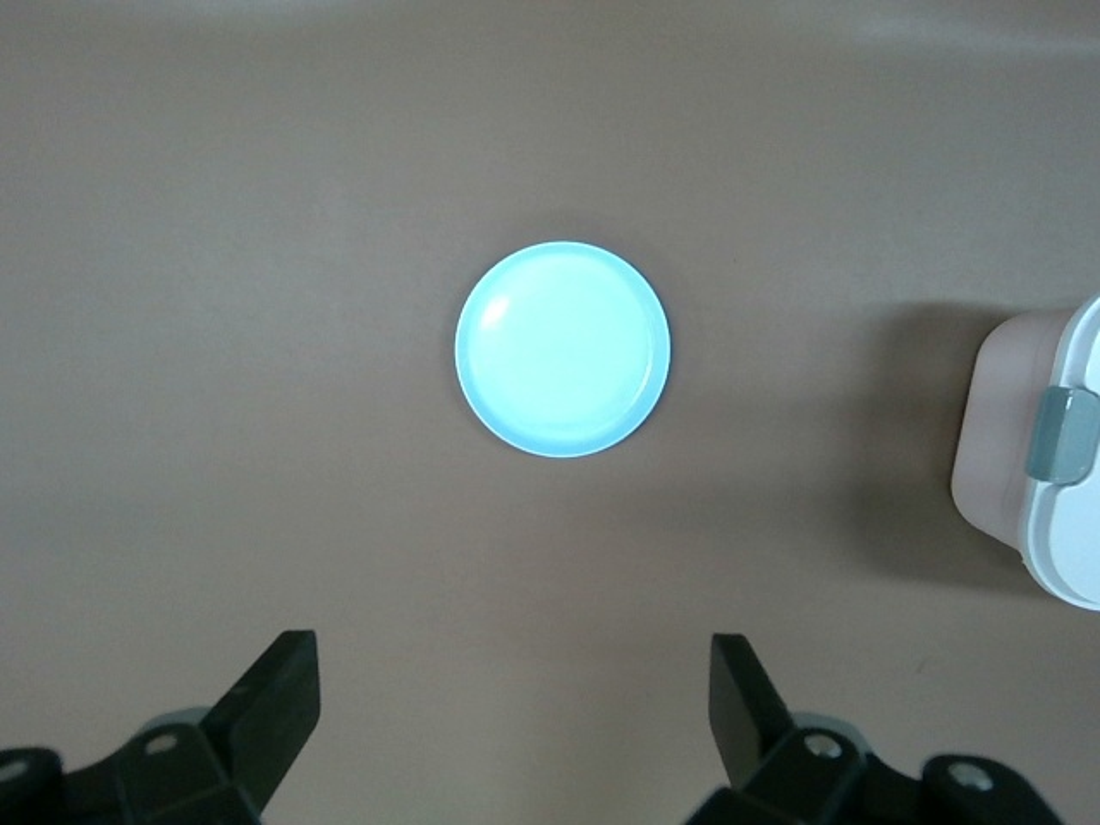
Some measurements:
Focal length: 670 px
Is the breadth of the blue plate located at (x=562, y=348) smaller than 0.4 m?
yes
